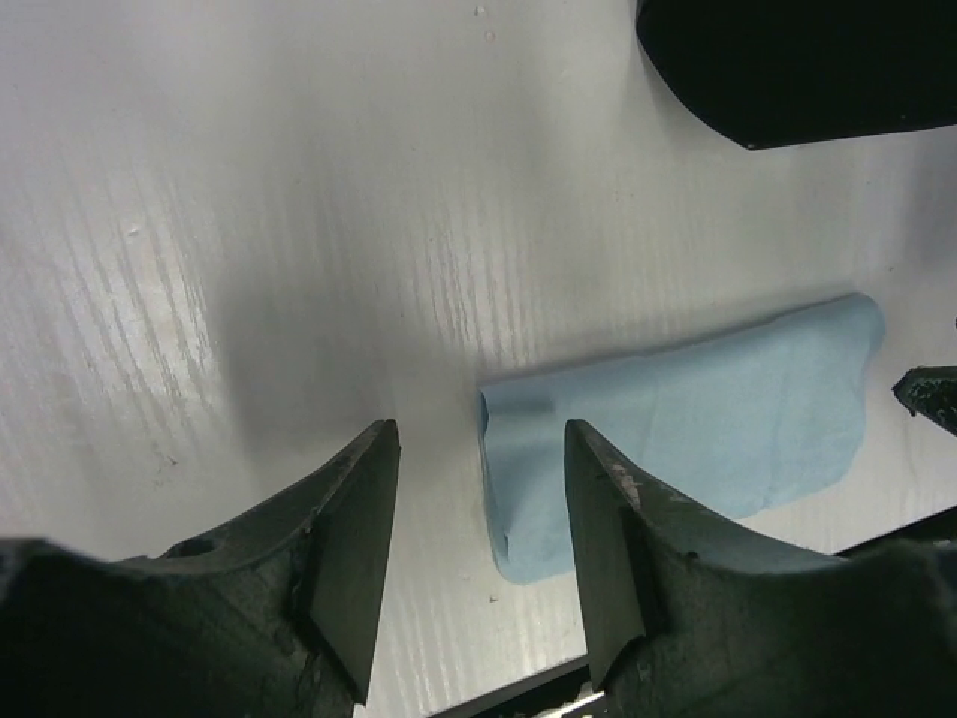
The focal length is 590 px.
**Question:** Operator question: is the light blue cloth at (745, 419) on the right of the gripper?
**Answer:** Yes

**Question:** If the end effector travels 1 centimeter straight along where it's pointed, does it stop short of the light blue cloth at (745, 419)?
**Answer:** Yes

